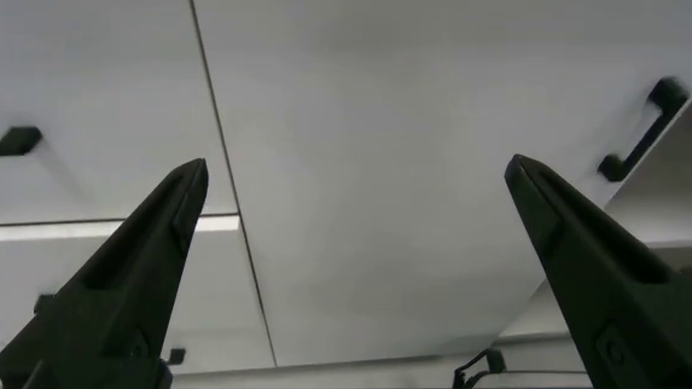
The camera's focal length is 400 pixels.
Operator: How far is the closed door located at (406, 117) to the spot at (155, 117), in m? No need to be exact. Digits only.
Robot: 0.19
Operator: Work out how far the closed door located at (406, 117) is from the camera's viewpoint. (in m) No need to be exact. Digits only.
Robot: 0.31
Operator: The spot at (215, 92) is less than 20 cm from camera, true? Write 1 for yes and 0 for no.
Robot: 0
